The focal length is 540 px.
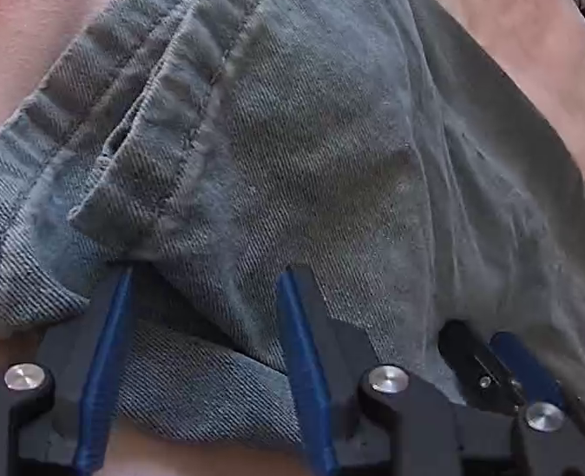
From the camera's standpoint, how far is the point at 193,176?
4.40 inches

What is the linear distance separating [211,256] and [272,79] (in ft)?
0.150

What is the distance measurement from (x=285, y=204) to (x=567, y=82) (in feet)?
1.353

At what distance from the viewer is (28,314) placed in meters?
0.090

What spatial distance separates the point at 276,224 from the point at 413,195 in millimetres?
55

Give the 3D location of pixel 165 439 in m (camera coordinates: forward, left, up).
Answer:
(0.125, 0.030, -0.052)

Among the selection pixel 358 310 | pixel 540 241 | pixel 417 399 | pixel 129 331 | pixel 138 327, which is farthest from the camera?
pixel 540 241

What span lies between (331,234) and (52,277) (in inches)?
2.99

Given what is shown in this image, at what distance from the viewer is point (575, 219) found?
0.318 m

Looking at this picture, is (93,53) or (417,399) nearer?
(417,399)

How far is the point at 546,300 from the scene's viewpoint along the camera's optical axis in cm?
27.3

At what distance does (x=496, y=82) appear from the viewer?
0.273m

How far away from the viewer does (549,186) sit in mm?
302

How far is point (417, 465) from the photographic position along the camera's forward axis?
0.068 meters

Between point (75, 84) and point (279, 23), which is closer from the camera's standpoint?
point (75, 84)

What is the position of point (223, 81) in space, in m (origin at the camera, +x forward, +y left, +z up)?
(0.118, 0.016, 0.036)

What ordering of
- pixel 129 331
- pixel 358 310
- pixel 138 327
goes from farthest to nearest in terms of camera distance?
pixel 358 310 → pixel 138 327 → pixel 129 331

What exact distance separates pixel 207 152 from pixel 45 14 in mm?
58

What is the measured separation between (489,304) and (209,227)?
173 mm

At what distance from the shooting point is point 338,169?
5.60 inches

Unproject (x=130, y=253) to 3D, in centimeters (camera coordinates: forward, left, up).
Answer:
(10.8, 3.3, -0.4)

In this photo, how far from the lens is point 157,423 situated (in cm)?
12.2
